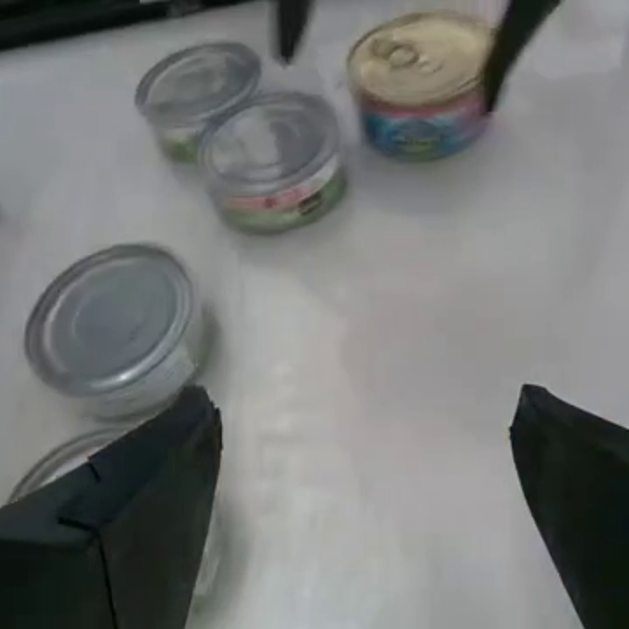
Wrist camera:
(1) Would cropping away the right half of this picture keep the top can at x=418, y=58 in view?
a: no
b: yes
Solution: a: no
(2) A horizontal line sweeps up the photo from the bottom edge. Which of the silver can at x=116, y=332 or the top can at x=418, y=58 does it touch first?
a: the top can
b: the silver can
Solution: b: the silver can
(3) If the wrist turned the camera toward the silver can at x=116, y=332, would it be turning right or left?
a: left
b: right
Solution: a: left
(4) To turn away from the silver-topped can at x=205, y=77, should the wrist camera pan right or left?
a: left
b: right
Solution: b: right
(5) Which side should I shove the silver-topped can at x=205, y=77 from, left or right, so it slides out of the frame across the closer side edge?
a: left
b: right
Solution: b: right
